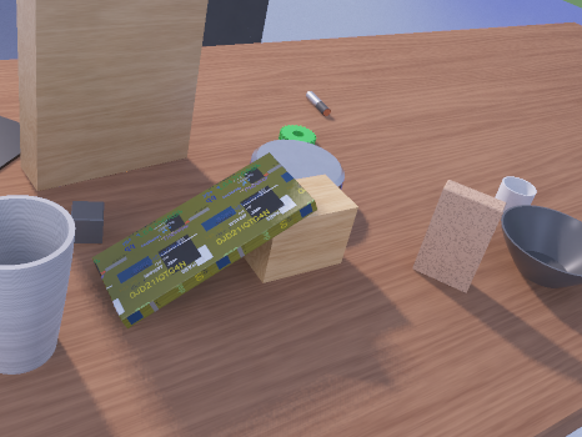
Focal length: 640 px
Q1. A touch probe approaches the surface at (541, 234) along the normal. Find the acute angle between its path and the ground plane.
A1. 37 deg

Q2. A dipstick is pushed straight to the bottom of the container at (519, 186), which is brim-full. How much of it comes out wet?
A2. 0.02 metres

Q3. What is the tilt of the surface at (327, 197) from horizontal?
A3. 0 deg

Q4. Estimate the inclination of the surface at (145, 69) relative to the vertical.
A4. 0 deg

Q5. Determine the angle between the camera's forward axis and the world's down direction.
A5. 55 deg

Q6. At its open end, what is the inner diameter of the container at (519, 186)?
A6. 0.03 metres

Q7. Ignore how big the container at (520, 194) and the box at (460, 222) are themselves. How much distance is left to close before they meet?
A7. 0.13 metres

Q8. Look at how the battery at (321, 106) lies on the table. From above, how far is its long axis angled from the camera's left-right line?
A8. 64 deg

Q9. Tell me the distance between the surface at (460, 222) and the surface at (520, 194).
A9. 0.16 metres

